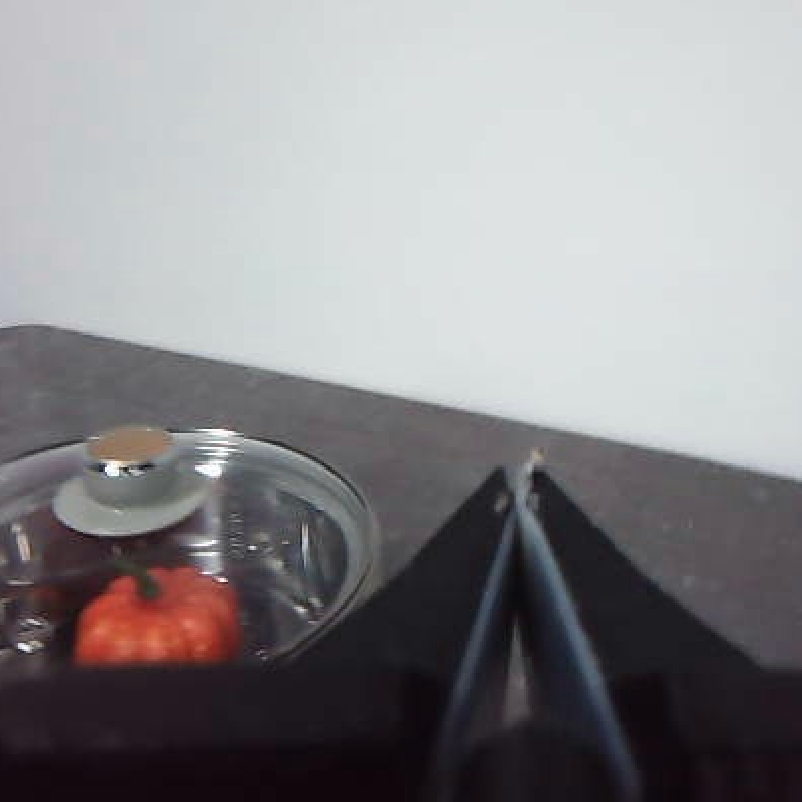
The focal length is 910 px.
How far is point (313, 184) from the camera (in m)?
0.914
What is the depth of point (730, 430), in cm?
84.8
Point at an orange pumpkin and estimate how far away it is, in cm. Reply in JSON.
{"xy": [156, 617], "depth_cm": 45.8}
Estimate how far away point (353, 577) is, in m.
0.458
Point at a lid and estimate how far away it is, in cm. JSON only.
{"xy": [121, 549], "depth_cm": 43.5}
